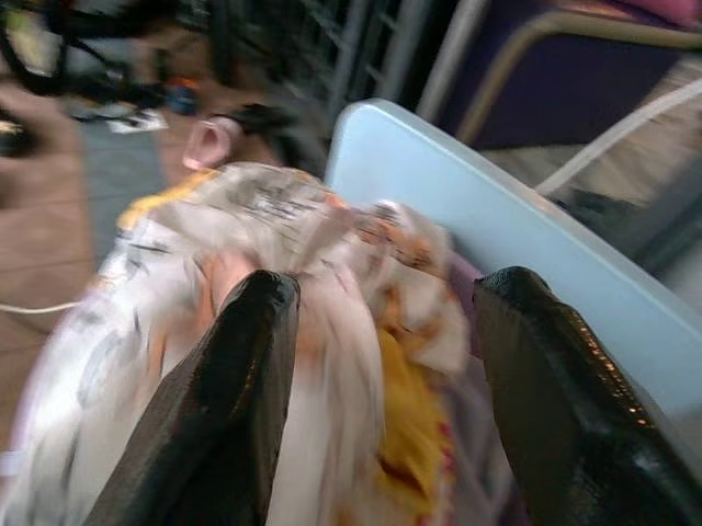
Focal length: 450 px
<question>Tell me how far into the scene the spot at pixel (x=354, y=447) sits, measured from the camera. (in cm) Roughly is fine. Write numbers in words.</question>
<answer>seventeen centimetres</answer>
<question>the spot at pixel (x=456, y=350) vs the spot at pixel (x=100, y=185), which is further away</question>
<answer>the spot at pixel (x=100, y=185)</answer>
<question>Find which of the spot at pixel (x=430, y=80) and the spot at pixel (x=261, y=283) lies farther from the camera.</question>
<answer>the spot at pixel (x=430, y=80)</answer>
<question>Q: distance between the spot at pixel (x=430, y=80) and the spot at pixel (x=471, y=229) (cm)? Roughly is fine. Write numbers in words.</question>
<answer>eighty-eight centimetres</answer>
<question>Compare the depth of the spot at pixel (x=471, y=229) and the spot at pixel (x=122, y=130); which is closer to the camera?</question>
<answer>the spot at pixel (x=471, y=229)</answer>
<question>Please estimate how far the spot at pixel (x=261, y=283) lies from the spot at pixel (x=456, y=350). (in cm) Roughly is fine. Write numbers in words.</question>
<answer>twenty centimetres</answer>
